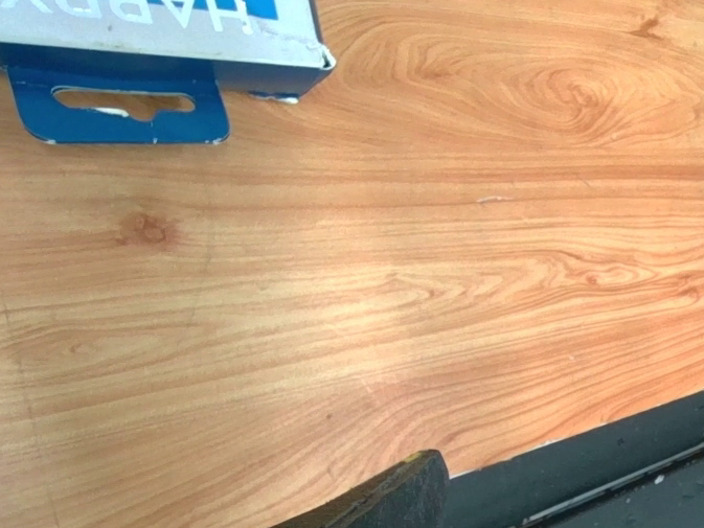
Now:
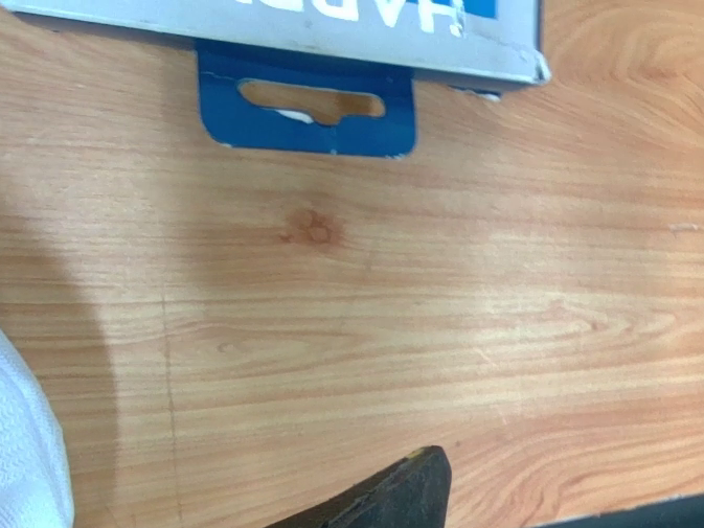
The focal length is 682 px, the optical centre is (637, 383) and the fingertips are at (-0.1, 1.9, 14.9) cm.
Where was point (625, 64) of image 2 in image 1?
[402, 68]
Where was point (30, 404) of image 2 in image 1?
out of view
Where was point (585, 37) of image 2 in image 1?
[362, 48]
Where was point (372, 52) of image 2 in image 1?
[173, 49]
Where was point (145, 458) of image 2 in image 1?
[10, 468]
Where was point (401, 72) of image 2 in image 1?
[204, 73]
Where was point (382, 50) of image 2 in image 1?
[182, 47]
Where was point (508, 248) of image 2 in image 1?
[337, 231]
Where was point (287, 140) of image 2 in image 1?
[108, 134]
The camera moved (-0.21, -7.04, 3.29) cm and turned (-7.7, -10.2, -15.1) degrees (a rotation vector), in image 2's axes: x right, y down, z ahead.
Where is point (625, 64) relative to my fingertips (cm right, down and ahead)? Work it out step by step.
In image 1: (402, 68)
Lens distortion: small
Corrected for the turn = (402, 68) rotated by (7.7, 10.2, 15.1) degrees = (622, -75)
Disparity in y = -75 − 64 = -139 px
Pixels from centre = -75 − 383 = -458 px
Depth = (focal length × move down − pixels from centre × move ahead) ÷ disparity = (682 × (-7.04) − (-458) × 3.29) ÷ (-139) = (-4801.28 − (-1506.82)) ÷ (-139) = -3294.46 ÷ (-139) = 23.7 cm
Right of the camera = (x − centre x) × depth ÷ focal length = (625 − 637) × 23.7 ÷ 682 = -0.4 cm
Down from the camera = (y − centre y) × depth ÷ focal length = (64 − 383) × 23.7 ÷ 682 = -11.1 cm
Offset = (right, down, depth) − fingertips = (-0.4, -11.1, 23.7) − (-0.1, 1.9, 14.9) = (-0.3, -13.0, 8.8) cm
Between the fingers? no
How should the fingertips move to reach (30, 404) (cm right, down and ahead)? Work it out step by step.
In image 1: out of view, so can't triangulate
Estimated depth ≈ 14.8 cm
Right of the camera ≈ -13.4 cm
Down from the camera ≈ 0.5 cm
Offset = (right, down, depth) − fingertips = (-13.4, 0.5, 14.8) − (-0.1, 1.9, 14.9) = (-13.3, -1.4, -0.1) cm
Between the fingers? no
